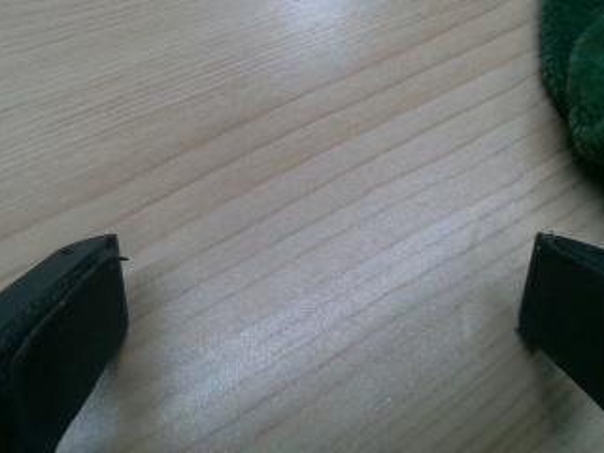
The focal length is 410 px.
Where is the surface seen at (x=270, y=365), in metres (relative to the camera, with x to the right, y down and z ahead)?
(-0.007, 0.031, 0.092)

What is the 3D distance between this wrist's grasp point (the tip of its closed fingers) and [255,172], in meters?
0.028

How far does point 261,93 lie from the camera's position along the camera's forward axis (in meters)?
0.128

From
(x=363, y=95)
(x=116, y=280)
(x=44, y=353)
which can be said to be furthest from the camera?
(x=363, y=95)

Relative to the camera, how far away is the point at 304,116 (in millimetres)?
124

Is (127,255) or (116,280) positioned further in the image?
(127,255)

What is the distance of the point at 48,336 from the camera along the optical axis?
59 millimetres

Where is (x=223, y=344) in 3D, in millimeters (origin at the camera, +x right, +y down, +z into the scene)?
(-18, 27, 94)

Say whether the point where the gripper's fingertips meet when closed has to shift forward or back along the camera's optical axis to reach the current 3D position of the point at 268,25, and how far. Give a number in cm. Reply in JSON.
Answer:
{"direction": "forward", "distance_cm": 2.7}

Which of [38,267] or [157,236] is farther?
[157,236]

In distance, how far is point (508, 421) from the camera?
0.089 m

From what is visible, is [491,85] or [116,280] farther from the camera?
[491,85]

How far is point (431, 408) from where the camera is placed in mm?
90

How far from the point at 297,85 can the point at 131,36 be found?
0.202ft

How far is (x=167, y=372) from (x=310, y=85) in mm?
93

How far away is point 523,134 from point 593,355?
2.83 inches

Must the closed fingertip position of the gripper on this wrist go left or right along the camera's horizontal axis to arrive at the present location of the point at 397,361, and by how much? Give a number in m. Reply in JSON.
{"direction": "right", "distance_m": 0.019}

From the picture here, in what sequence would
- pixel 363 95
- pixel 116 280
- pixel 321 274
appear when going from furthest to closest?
pixel 363 95, pixel 321 274, pixel 116 280

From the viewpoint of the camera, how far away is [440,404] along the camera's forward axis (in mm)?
90

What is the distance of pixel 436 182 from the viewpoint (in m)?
0.115

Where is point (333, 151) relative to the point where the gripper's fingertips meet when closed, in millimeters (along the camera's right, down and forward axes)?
(6, -29, 5)

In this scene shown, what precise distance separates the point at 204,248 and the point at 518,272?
7.8 cm

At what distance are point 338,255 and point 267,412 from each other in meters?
0.040

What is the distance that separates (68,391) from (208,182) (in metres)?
0.064

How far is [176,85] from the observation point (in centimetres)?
12.8

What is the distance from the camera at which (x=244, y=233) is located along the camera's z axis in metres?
0.106

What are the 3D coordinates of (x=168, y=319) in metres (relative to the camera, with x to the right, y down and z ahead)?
(-0.032, 0.022, 0.096)
